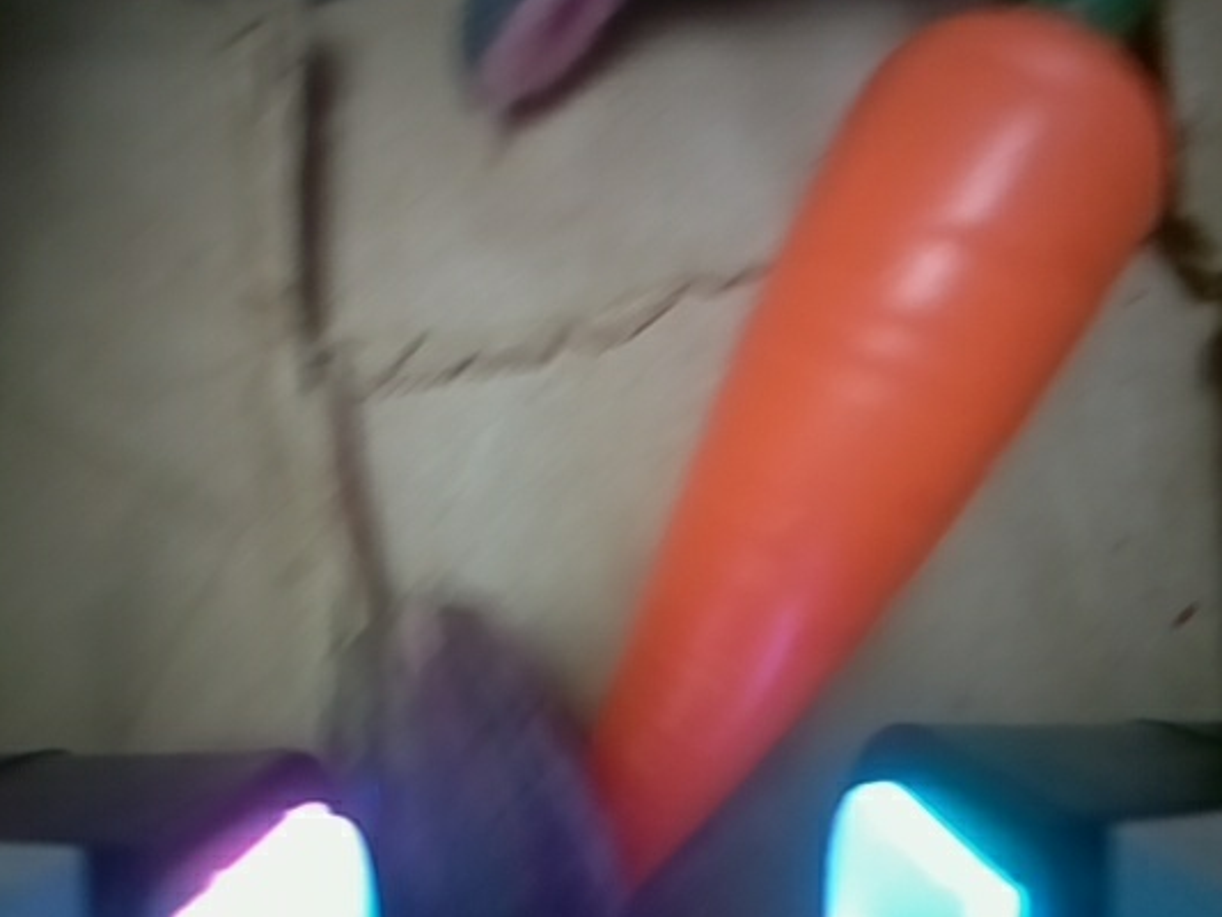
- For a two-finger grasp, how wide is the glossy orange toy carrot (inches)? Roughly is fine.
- 1 inch
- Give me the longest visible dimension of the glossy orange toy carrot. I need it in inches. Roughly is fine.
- 3 inches
